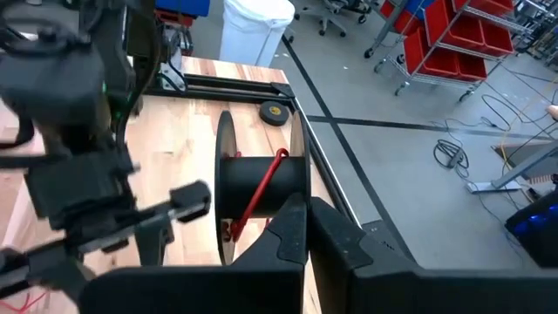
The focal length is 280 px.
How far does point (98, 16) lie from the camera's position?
27.0 centimetres

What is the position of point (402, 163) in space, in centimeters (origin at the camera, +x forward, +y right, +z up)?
(217.1, 94.0, -4.0)

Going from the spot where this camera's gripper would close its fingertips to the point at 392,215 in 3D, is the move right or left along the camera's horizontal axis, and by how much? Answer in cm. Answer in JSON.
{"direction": "right", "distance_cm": 69.7}

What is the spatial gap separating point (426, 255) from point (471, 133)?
1.922 metres

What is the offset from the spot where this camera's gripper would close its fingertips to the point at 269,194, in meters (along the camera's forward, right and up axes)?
(0.010, -0.015, 0.003)

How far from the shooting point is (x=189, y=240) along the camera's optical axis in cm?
45.5

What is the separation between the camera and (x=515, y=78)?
4.939 m

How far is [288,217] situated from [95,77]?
7.84 inches

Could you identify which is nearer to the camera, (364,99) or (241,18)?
(241,18)

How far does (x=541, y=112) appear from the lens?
4217mm

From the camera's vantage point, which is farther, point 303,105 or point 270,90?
point 303,105

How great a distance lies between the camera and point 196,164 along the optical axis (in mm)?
559

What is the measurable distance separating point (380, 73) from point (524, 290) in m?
3.497

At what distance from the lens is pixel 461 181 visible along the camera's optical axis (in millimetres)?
2282

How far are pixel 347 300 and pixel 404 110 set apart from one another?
3020 millimetres

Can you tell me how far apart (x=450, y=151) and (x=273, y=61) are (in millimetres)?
1793

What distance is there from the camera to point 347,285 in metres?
0.062

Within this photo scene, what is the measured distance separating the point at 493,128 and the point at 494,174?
3.255ft

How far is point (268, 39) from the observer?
1.782m

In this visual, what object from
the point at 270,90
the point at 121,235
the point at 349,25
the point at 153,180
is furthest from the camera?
the point at 349,25

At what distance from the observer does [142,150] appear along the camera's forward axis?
0.538m

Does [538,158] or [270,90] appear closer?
[270,90]

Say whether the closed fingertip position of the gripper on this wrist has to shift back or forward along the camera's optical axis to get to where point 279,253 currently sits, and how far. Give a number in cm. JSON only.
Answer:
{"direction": "back", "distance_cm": 4.6}

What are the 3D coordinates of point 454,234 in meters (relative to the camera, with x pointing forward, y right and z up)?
(1.840, 1.145, -0.498)

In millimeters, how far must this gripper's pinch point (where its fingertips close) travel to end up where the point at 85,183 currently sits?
164

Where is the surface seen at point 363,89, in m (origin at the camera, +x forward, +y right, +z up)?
(2.792, 0.819, 0.682)

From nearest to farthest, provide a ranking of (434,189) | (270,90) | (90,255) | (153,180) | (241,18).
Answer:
(90,255) → (153,180) → (270,90) → (241,18) → (434,189)
